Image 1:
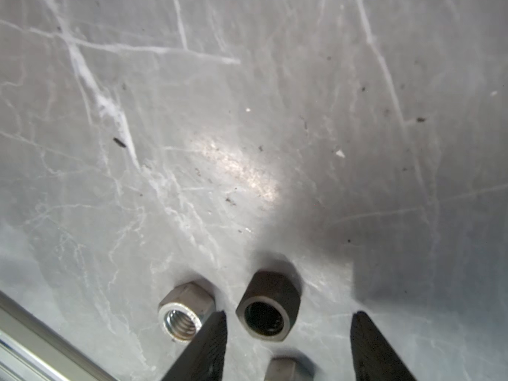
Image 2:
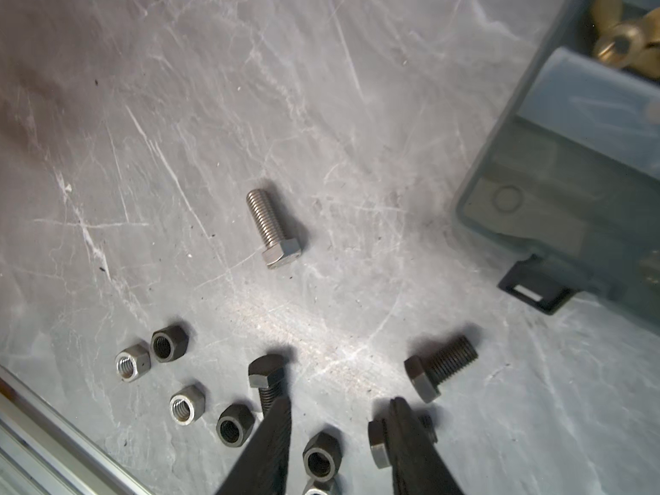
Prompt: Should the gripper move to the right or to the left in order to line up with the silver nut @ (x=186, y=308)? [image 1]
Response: left

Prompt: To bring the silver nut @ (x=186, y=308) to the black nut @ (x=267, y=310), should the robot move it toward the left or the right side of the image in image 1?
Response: right

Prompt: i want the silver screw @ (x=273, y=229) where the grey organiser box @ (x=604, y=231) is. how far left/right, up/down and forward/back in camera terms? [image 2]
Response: right: 18.4 centimeters, then down: 0.3 centimeters, then back: 3.5 centimeters

